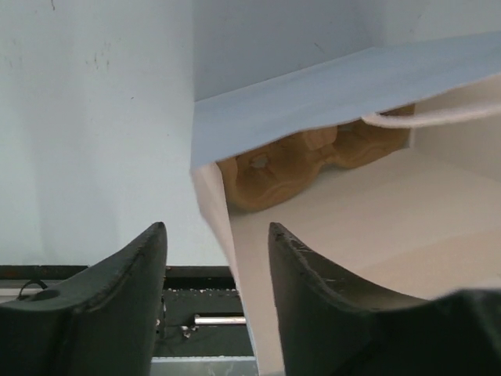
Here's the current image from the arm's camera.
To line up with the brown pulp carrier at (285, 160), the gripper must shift right.
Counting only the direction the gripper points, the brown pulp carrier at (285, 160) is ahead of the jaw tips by 162 mm.
